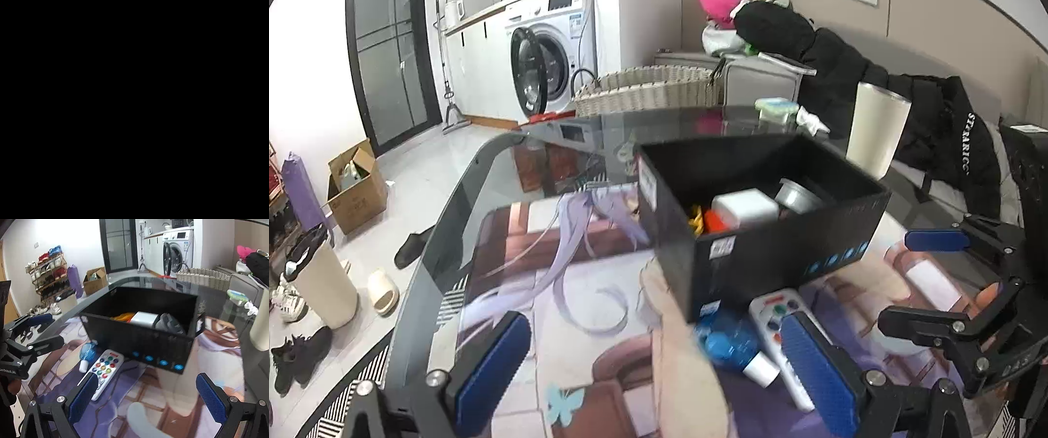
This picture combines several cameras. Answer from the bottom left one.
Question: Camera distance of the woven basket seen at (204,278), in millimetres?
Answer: About 665 mm.

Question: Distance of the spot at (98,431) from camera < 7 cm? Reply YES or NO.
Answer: NO

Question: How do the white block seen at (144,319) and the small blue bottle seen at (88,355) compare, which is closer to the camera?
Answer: The small blue bottle, I think.

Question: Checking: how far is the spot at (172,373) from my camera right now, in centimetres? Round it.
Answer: Depth: 16 cm.

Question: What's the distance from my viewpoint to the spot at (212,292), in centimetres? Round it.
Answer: The spot at (212,292) sits about 38 cm away.

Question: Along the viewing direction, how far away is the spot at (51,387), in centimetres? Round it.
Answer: I'd estimate 16 cm.

